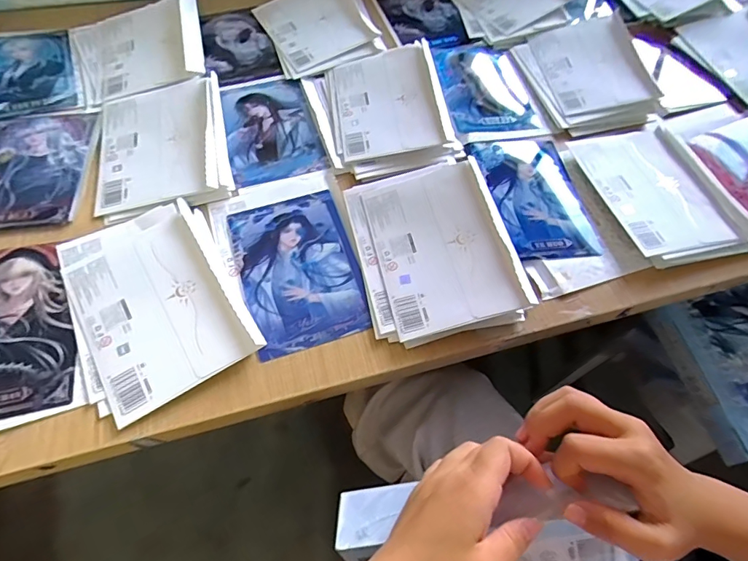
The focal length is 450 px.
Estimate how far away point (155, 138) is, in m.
0.486
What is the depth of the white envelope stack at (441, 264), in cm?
43.8
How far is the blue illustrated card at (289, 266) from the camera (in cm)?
44.4
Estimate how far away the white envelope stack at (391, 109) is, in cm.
53.9
